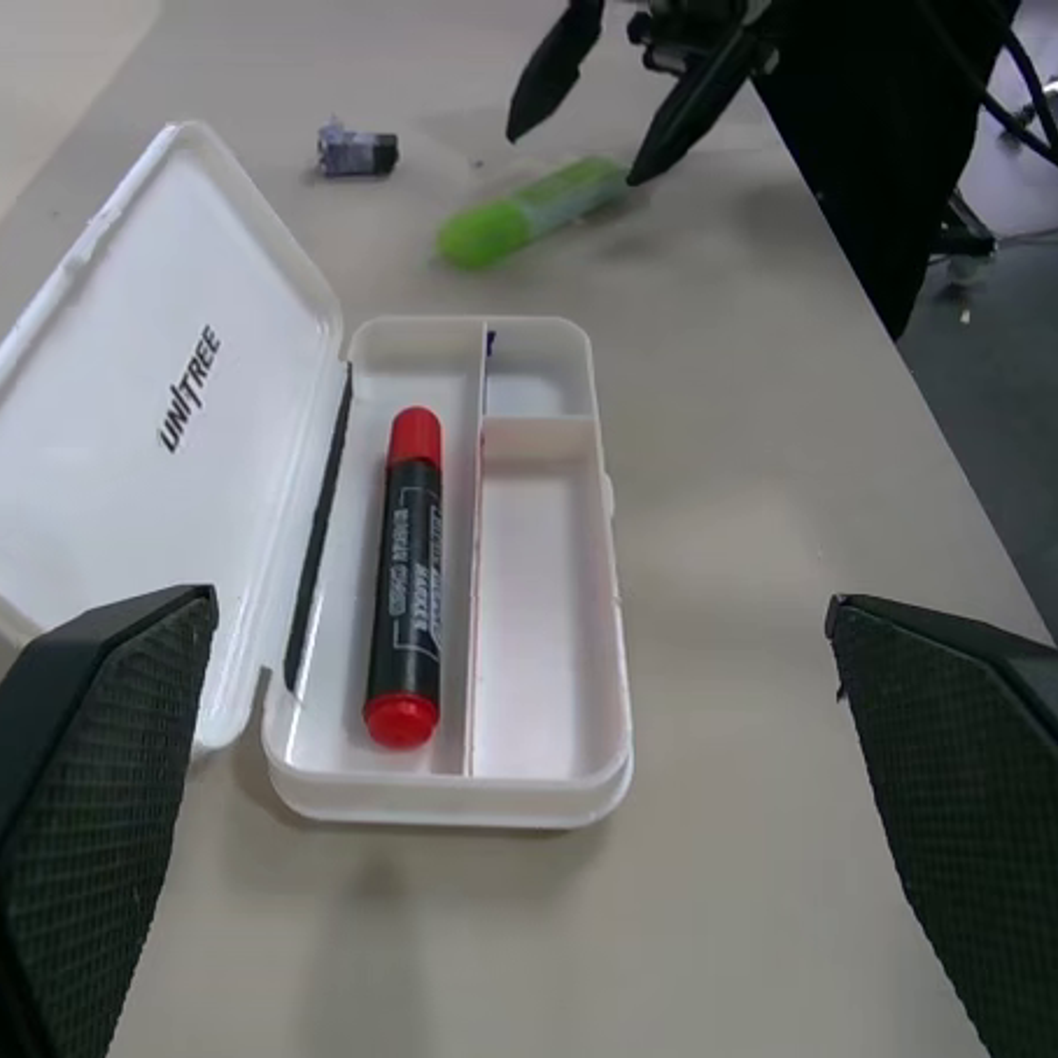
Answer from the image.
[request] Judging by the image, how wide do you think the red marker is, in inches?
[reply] 0.6 inches
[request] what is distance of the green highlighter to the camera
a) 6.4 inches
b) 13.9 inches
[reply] b) 13.9 inches
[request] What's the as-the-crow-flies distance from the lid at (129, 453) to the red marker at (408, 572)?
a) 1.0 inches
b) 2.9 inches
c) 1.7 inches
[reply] b) 2.9 inches
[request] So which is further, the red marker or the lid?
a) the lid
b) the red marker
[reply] b) the red marker
